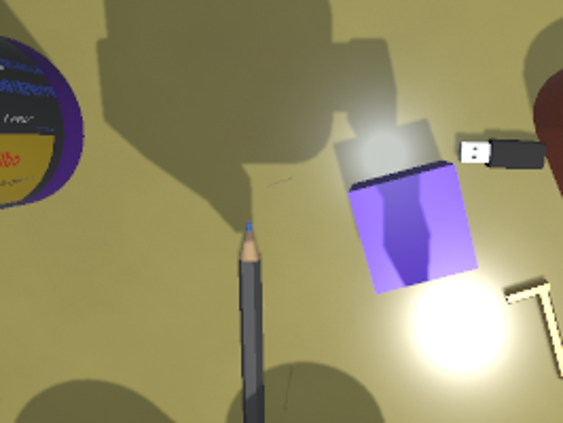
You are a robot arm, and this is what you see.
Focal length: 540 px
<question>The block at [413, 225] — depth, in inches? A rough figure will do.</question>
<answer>It's about 8 inches away.</answer>
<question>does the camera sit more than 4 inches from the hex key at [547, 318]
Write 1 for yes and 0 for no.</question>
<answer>1</answer>
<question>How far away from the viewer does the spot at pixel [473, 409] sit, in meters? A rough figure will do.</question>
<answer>0.24 meters from the camera.</answer>
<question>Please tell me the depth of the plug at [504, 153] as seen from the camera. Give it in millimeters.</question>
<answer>Close to 210 millimeters.</answer>
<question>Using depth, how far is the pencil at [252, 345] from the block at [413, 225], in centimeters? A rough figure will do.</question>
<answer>10 centimeters or so.</answer>
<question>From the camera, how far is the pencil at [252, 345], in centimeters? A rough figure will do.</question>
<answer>Its depth is about 24 centimeters.</answer>
